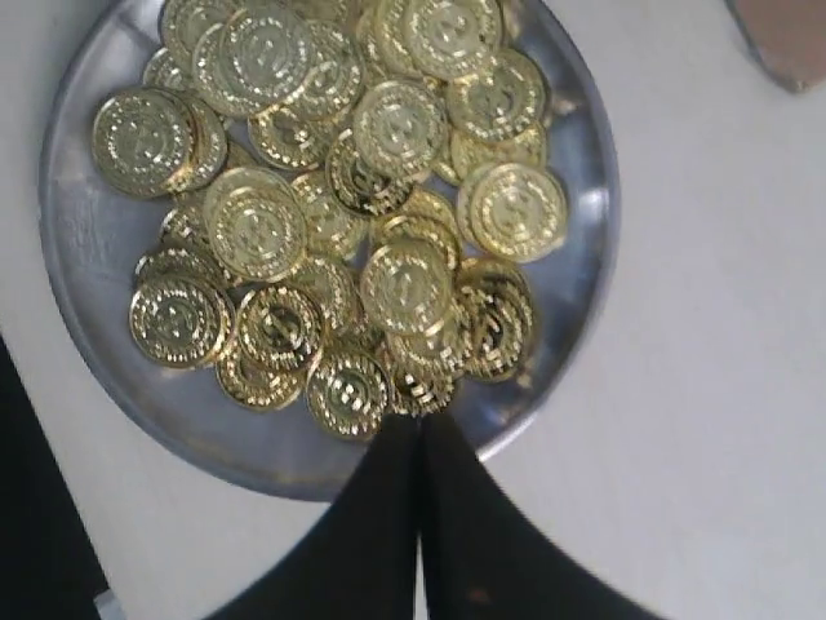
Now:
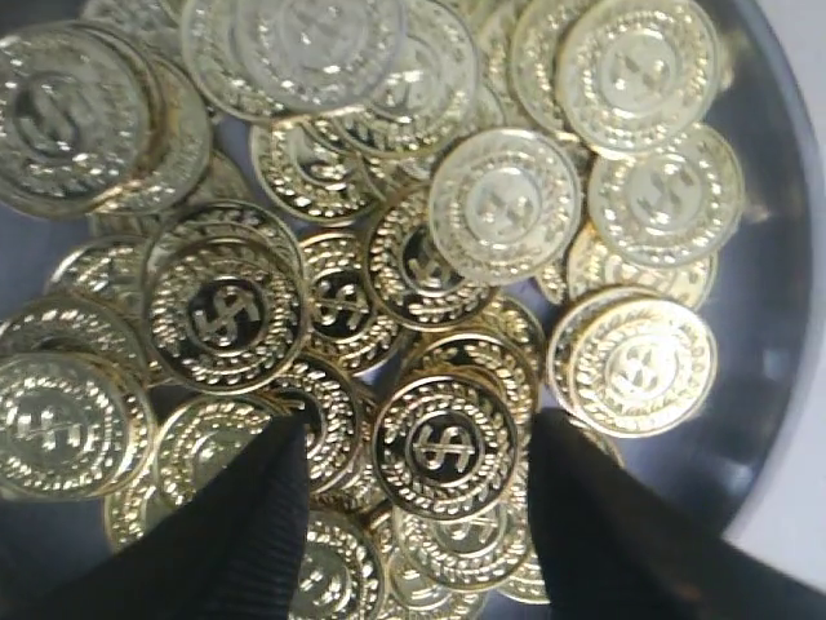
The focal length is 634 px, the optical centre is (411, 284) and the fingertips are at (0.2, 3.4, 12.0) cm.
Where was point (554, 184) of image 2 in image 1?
[424, 108]
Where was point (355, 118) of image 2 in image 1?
[300, 99]
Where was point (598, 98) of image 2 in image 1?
[433, 49]
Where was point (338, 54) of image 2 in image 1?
[280, 65]
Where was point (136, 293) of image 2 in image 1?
[205, 234]
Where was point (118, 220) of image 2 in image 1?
[186, 192]
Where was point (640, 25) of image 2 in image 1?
[443, 1]
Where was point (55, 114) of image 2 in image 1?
[140, 138]
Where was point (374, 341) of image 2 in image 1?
[349, 234]
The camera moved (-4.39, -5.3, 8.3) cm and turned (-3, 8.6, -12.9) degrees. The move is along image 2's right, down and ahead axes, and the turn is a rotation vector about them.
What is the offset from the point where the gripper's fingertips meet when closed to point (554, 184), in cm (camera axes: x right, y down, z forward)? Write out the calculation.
In image 1: (424, 108)
Lens distortion: small
With the camera's turn undone = (424, 108) rotated by (3, -8.6, 12.9) degrees = (372, 68)
Shift in x = 372 − 554 = -182 px
Pixels from centre = 372 − 411 = -39 px
Depth = (focal length × move right − pixels from centre × move ahead) / shift = (634 × (-4.39) − (-39) × 8.3) / (-182) = (-2783.26 − (-323.7)) / (-182) = -2459.56 / (-182) = 13.5 cm
Right of the camera = (x − centre x) × depth / focal length = (554 − 411) × 13.5 / 634 = 3.0 cm
Down from the camera = (y − centre y) × depth / focal length = (184 − 284) × 13.5 / 634 = -2.1 cm
Offset = (right, down, depth) − fingertips = (3.0, -2.1, 13.5) − (0.2, 3.4, 12.0) = (2.8, -5.5, 1.5) cm
Between the fingers? no
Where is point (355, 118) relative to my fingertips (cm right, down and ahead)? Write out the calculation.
In image 1: (300, 99)
Lens distortion: small
With the camera's turn undone = (300, 99) rotated by (3, -8.6, 12.9) degrees = (248, 23)
Shift in x = 248 − 355 = -107 px
Pixels from centre = 248 − 411 = -163 px
Depth = (focal length × move right − pixels from centre × move ahead) / shift = (634 × (-4.39) − (-163) × 8.3) / (-107) = (-2783.26 − (-1352.9)) / (-107) = -1430.36 / (-107) = 13.4 cm
Right of the camera = (x − centre x) × depth / focal length = (355 − 411) × 13.4 / 634 = -1.2 cm
Down from the camera = (y − centre y) × depth / focal length = (118 − 284) × 13.4 / 634 = -3.5 cm
Offset = (right, down, depth) − fingertips = (-1.2, -3.5, 13.4) − (0.2, 3.4, 12.0) = (-1.4, -6.9, 1.4) cm
Between the fingers? no
